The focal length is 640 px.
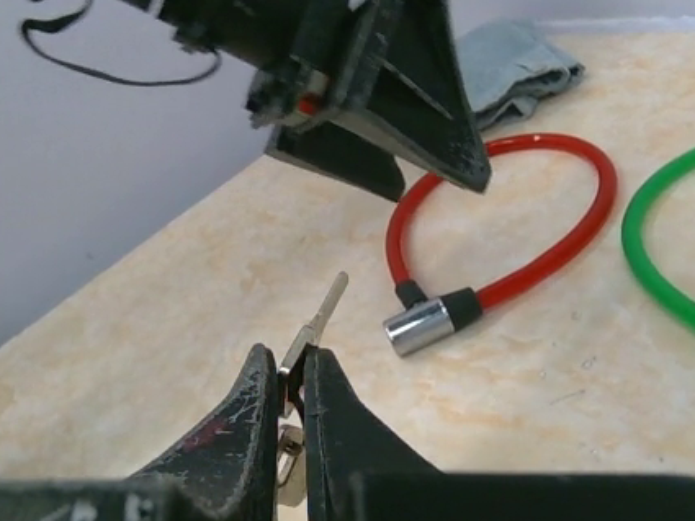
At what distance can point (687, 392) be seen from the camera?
31.7 centimetres

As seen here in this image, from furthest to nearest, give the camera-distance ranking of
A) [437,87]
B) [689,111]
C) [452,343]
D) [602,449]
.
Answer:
[689,111], [452,343], [602,449], [437,87]

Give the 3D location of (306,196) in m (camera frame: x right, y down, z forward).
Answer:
(-0.041, -0.063, 0.642)

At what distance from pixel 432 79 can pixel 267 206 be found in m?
0.408

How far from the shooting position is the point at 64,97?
677 millimetres

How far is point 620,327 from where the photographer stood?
1.198ft

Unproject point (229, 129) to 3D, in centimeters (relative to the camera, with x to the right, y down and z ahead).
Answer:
(-14.8, -16.4, 80.0)

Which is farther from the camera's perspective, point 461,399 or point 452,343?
point 452,343

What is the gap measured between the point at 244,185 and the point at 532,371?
448 millimetres

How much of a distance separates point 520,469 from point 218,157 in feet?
1.933

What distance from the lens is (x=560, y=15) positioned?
0.725m

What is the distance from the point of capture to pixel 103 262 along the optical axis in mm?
747

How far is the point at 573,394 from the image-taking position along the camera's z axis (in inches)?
13.42

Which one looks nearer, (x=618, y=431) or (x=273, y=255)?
(x=618, y=431)

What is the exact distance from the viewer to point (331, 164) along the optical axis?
343 millimetres

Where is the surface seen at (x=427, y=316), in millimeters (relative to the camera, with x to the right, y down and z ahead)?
(49, 34, 399)

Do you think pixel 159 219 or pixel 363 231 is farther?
pixel 159 219

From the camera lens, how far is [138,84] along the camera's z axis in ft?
2.360

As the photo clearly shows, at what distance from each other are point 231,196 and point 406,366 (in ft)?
1.240

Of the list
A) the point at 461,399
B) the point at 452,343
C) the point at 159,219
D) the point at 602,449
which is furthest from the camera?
the point at 159,219

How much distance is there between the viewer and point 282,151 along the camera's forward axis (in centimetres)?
33.4

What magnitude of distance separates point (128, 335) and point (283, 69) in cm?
37.2

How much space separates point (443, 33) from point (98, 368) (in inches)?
16.27
